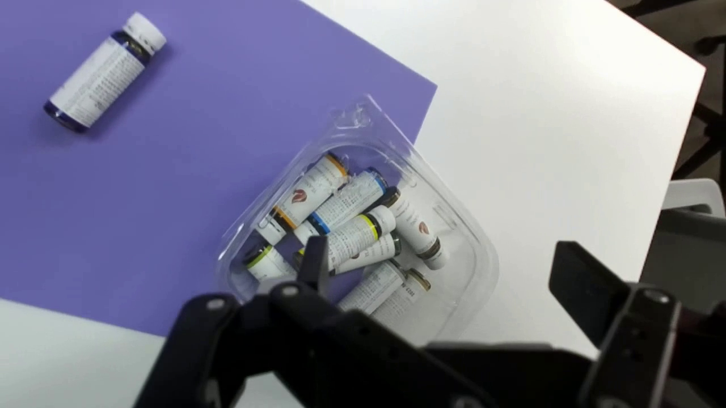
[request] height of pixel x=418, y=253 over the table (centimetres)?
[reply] 1.8
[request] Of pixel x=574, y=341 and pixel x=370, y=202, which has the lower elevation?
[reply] pixel x=574, y=341
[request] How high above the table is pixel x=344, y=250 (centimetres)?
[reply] 4.3
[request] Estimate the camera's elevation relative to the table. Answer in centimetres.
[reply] 31.1
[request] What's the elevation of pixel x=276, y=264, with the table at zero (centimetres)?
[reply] 2.4
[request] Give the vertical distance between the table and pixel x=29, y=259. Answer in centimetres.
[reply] 0.0
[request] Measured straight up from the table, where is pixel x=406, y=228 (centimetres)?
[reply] 2.4
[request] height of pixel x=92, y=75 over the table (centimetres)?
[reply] 2.3
